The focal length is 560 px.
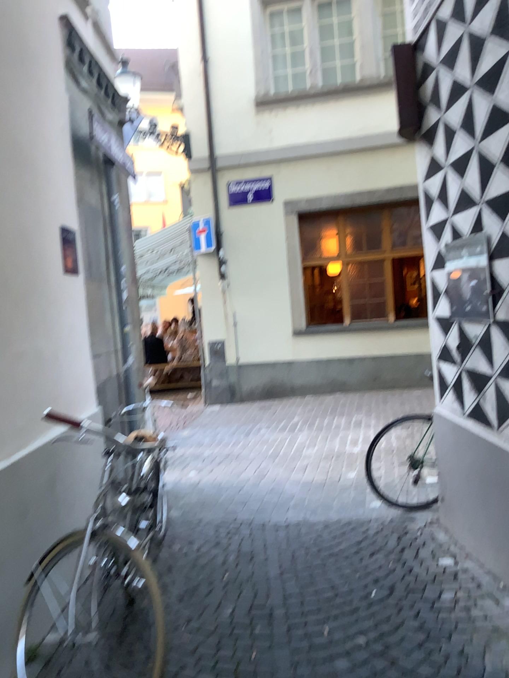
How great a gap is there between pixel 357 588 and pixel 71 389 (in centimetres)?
188

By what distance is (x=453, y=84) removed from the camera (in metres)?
2.72

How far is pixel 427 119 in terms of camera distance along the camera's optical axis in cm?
314

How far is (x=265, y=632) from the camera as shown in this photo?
244cm

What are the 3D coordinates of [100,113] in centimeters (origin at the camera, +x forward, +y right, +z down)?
(425, -115, -164)

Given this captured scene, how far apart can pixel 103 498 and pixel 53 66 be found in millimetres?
2580

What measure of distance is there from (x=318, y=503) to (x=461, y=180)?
99.4 inches

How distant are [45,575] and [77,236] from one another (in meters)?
2.01

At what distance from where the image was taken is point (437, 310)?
3139 mm

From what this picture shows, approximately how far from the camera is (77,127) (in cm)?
375

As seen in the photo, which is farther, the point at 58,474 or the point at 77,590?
the point at 58,474

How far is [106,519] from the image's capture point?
6.28ft

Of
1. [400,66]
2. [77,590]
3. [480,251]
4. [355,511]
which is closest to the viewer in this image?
[77,590]

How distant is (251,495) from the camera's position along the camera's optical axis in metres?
4.48

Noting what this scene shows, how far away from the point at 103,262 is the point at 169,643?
265cm

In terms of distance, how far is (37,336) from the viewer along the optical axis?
9.09 ft

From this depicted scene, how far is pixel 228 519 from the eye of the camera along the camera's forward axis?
3.95 m

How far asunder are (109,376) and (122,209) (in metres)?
1.42

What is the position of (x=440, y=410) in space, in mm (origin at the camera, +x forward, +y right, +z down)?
(3193, 1057, 447)

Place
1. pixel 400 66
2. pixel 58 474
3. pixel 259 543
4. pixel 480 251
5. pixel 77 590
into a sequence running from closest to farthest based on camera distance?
1. pixel 77 590
2. pixel 480 251
3. pixel 58 474
4. pixel 400 66
5. pixel 259 543

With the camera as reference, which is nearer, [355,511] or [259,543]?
[259,543]

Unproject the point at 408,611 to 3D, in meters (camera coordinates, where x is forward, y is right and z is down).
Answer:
(2.50, 0.69, 1.25)

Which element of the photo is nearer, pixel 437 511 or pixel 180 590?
pixel 180 590
